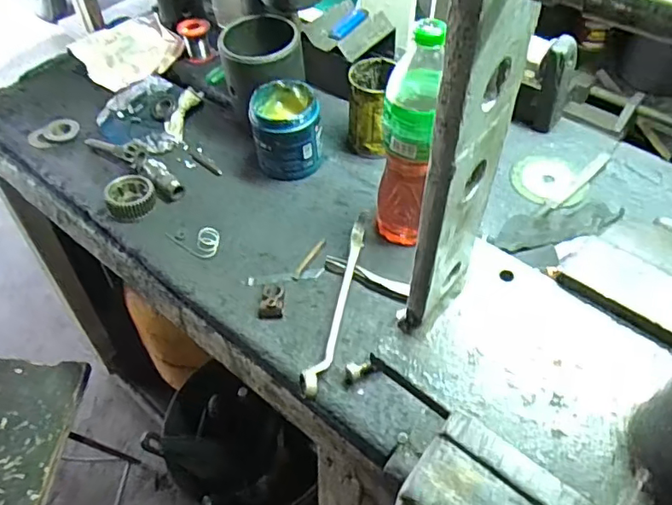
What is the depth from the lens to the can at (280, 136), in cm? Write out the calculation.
Opposite edges: (286, 79), (286, 181)
Physical size across the view ≈ 13.7 cm
Size in pixels = 181 − 79 = 102 px
Focal length ≈ 560 px
Distance = focal length × physical size ÷ size in pixels = 560 × 13.7 ÷ 102 = 75.2 cm
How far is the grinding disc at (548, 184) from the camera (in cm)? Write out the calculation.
Opposite edges: (510, 180), (588, 186)
Physical size across the view ≈ 10.7 cm
Size in pixels = √((588 − 510)² + (186 − 180)²) = 78 px
Distance = focal length × physical size ÷ size in pixels = 560 × 10.7 ÷ 78 = 76.8 cm
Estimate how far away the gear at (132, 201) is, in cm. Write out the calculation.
Opposite edges: (103, 198), (156, 198)
Physical size across the view ≈ 7.0 cm
Size in pixels = 156 − 103 = 53 px
Distance = focal length × physical size ÷ size in pixels = 560 × 7.0 ÷ 53 = 74.0 cm
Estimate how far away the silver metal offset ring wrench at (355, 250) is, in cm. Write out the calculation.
Opposite edges: (365, 224), (305, 396)
Physical size across the view ≈ 20.3 cm
Size in pixels = √((365 − 305)² + (396 − 224)²) = 182 px
Distance = focal length × physical size ÷ size in pixels = 560 × 20.3 ÷ 182 = 62.5 cm
